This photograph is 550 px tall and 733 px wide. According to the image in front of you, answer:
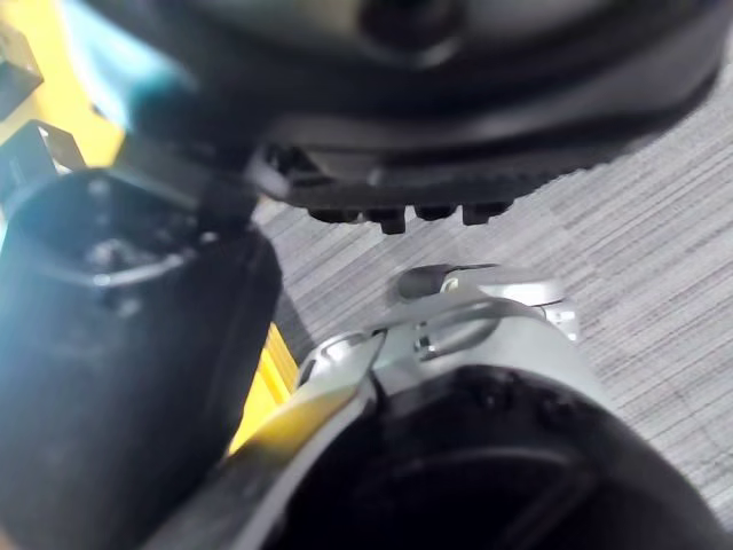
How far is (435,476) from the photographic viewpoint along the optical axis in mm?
74

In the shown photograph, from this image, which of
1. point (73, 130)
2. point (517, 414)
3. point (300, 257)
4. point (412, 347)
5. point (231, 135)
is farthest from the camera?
point (300, 257)

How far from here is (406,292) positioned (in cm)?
67.4

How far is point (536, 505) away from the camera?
0.07 metres

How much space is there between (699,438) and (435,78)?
80.4 cm

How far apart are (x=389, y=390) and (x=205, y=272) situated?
61 millimetres

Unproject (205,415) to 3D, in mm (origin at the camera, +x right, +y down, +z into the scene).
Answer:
(-30, 24, 62)

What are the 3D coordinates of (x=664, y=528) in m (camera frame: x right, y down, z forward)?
(0.066, 0.056, 0.077)

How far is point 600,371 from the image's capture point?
604 millimetres

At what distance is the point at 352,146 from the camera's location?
0.205 ft

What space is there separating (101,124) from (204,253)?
0.63 m

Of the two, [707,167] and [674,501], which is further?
[707,167]

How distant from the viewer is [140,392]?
61mm

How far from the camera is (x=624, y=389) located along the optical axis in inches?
23.51

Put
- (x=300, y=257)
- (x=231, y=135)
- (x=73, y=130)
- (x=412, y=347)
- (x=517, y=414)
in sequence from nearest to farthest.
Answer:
(x=231, y=135)
(x=517, y=414)
(x=412, y=347)
(x=73, y=130)
(x=300, y=257)

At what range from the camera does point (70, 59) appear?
53.6cm

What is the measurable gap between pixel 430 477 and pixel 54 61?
793 millimetres

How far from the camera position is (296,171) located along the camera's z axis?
6.7cm

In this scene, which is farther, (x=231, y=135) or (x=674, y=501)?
(x=674, y=501)

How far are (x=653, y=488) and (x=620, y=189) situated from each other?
0.66m

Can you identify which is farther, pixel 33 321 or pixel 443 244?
pixel 443 244

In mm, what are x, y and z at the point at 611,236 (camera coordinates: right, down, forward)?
(416, -77, 608)

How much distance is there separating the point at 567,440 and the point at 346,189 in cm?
7.6
